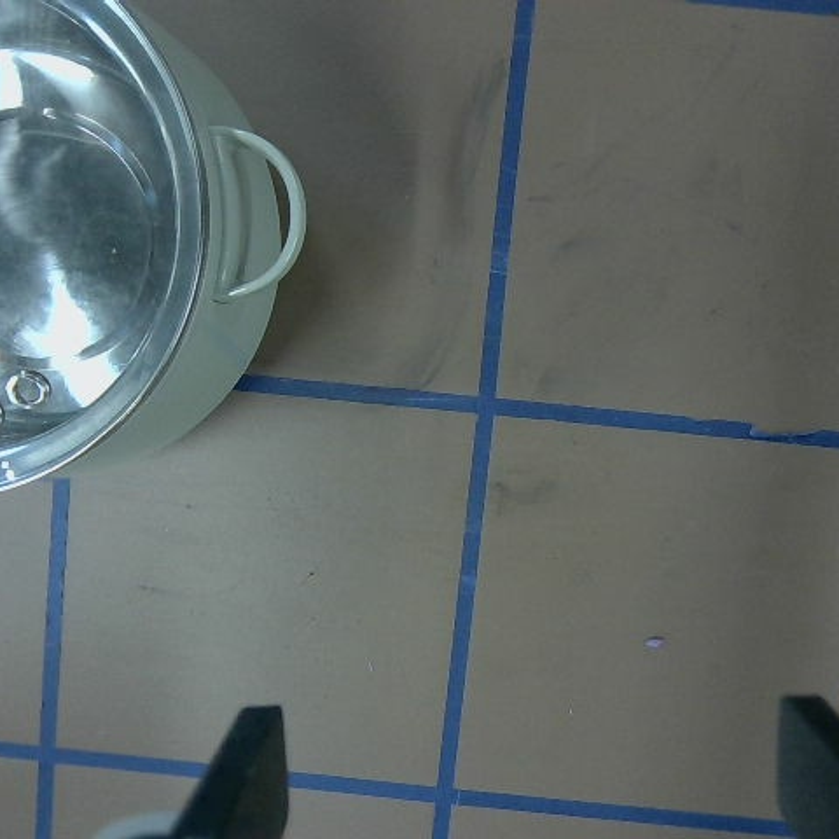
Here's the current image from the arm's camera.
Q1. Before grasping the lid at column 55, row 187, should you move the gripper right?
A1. No.

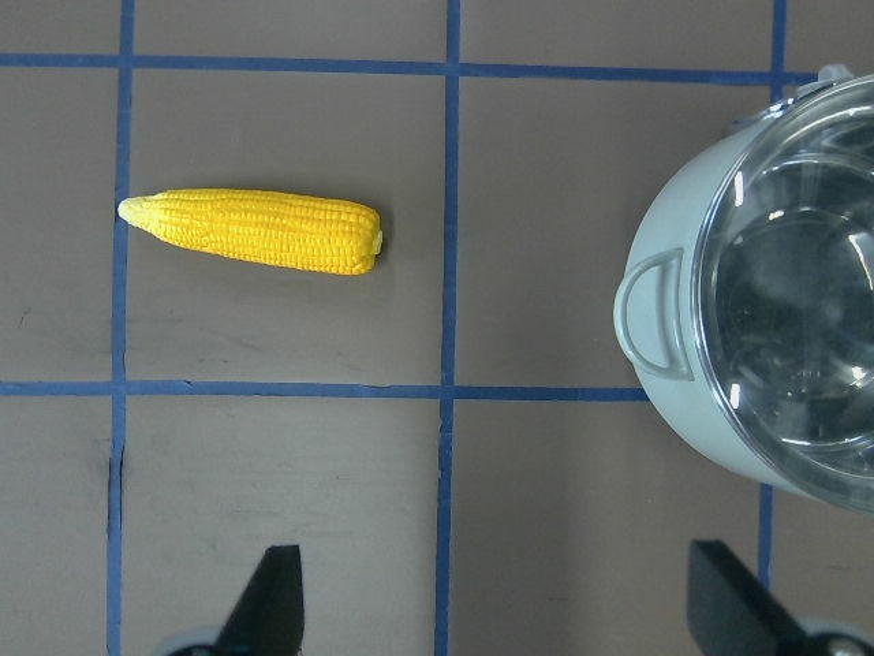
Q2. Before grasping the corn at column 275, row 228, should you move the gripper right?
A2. No.

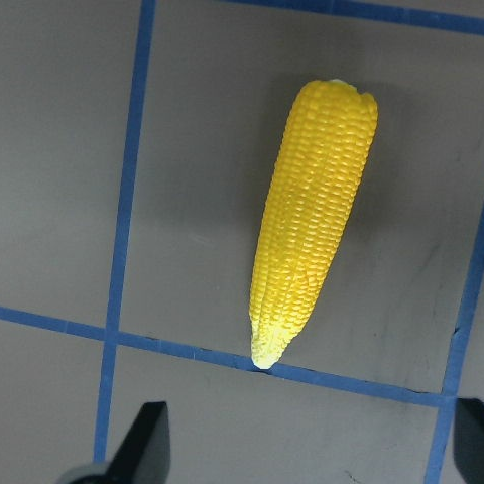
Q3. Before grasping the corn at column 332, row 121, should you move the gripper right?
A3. Yes.

